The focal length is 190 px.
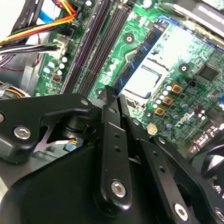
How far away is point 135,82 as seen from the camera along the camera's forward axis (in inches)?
9.08

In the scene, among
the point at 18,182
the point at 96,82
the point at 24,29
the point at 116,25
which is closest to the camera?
the point at 18,182

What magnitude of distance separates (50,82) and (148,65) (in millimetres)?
126

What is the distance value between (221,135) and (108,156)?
0.605ft

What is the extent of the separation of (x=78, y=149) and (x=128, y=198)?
3.2 cm

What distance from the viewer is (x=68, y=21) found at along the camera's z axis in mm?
177

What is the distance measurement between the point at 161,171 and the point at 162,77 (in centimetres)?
16.2

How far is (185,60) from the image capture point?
222 millimetres

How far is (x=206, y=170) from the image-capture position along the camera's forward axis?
22.4 centimetres

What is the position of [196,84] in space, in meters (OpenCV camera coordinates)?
(0.101, -0.033, 0.229)

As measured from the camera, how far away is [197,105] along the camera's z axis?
0.836 ft

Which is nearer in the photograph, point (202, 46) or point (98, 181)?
point (98, 181)

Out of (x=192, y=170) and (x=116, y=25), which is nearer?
(x=192, y=170)

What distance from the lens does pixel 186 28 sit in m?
0.19

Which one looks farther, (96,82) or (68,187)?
(96,82)

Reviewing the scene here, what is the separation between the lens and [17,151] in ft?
0.22

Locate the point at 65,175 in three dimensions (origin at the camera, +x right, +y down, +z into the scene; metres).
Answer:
(-0.017, 0.024, 0.069)

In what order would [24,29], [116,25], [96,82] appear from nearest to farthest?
[24,29]
[116,25]
[96,82]

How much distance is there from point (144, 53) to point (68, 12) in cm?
8.0

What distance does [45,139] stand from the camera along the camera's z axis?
9.7 centimetres

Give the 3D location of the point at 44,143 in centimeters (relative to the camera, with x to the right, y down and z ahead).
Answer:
(-3.7, 1.7, 9.7)

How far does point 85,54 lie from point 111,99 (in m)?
0.09

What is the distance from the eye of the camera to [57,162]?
72mm
